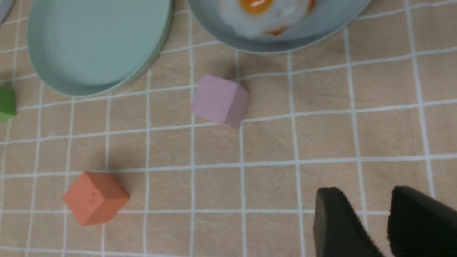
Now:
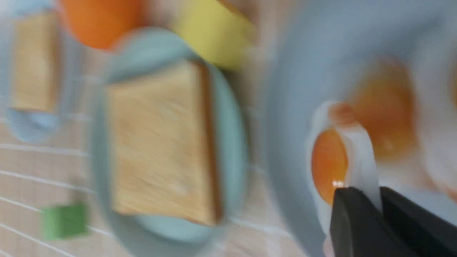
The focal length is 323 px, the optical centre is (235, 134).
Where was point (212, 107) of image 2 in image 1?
out of view
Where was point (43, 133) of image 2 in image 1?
out of view
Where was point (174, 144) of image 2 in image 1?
out of view
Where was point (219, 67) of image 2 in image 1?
out of view
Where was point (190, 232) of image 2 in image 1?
[119, 77]
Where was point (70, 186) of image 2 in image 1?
out of view
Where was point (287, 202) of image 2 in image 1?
[198, 16]
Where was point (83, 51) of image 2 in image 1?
out of view
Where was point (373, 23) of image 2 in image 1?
out of view
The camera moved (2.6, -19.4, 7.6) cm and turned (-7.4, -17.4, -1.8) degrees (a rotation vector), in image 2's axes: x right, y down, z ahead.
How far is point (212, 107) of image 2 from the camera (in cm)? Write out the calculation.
Match in image 1: out of view, so can't triangulate
Depth ≈ 24.2 cm
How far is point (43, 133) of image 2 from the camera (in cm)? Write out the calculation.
Match in image 1: out of view, so can't triangulate
Depth ≈ 43.1 cm
